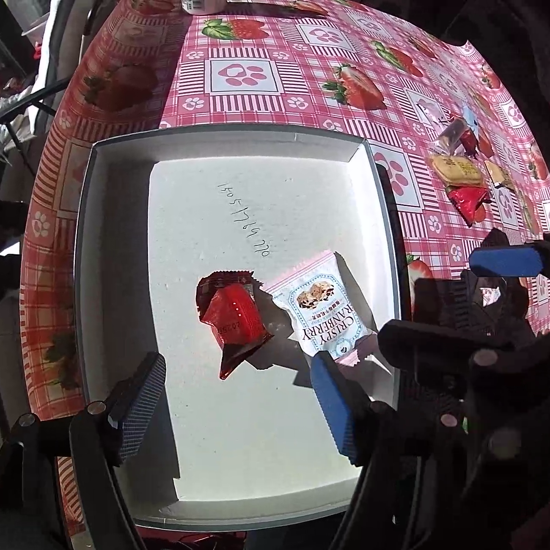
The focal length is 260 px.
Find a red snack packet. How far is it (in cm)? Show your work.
Pixel: (226, 306)
Opposite edges: (218, 272), (245, 358)
Size in pixels = sqrt((245 - 218)**2 + (358 - 272)**2) = 90 px
Physical size ~ 5.5 cm
Distance from the camera = focal length * physical size / size in pixels = 260 * 5.5 / 90 = 15.9 cm
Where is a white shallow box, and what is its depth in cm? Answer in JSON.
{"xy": [237, 453], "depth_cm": 16.8}
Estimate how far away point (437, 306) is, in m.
0.188
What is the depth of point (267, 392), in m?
0.173
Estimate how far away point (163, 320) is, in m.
0.174
